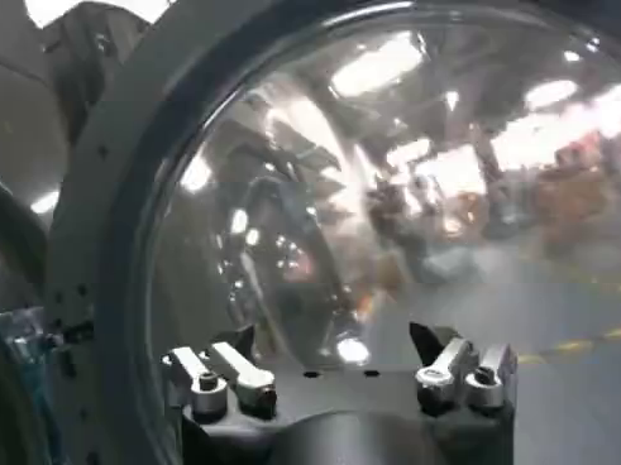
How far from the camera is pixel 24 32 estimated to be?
1.333ft

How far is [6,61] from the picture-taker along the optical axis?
373 millimetres

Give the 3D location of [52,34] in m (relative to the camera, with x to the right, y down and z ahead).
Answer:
(-0.277, -0.212, 0.446)

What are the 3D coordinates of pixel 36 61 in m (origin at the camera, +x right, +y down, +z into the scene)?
(-0.268, -0.167, 0.406)

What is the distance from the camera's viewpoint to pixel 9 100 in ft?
1.174

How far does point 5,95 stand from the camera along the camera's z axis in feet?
1.172

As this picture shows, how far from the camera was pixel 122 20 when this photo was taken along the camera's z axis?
1.742ft

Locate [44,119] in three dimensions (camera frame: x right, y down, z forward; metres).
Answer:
(-0.247, -0.105, 0.387)

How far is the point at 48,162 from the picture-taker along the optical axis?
0.371 m

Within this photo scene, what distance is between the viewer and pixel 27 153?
1.159 feet

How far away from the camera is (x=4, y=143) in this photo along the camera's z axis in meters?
0.336

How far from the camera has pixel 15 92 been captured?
0.368 metres
